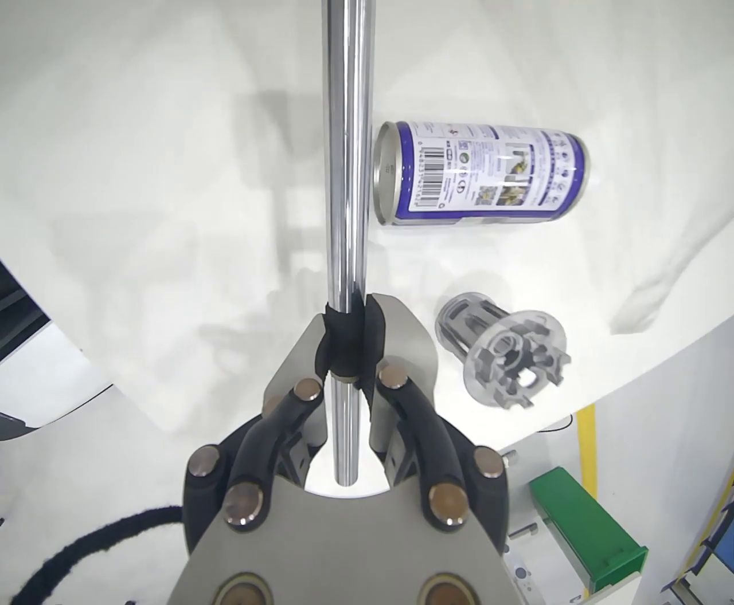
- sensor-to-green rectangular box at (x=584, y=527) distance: 40 inches
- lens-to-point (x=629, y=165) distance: 7 inches
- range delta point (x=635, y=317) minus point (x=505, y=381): 3 inches
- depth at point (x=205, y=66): 5 inches
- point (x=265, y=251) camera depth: 6 inches
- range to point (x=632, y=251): 8 inches
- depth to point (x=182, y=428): 8 inches
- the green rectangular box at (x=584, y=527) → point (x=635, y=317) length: 52 inches
